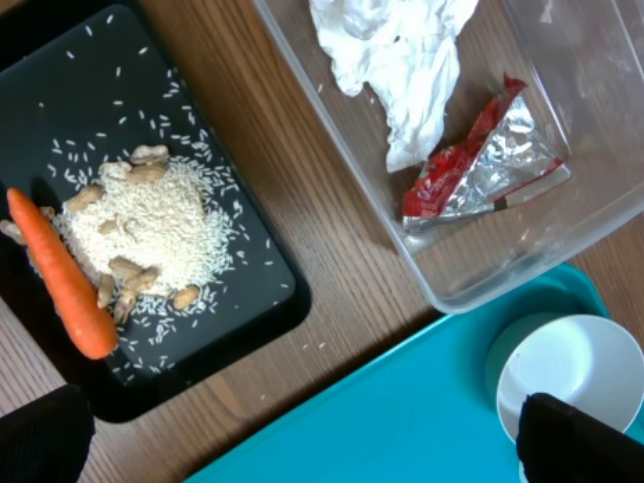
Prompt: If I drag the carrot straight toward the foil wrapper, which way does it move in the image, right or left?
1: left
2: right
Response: 2

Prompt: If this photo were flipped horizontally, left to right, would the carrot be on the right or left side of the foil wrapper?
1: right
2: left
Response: 1

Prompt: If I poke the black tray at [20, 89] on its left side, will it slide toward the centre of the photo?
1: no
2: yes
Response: 2

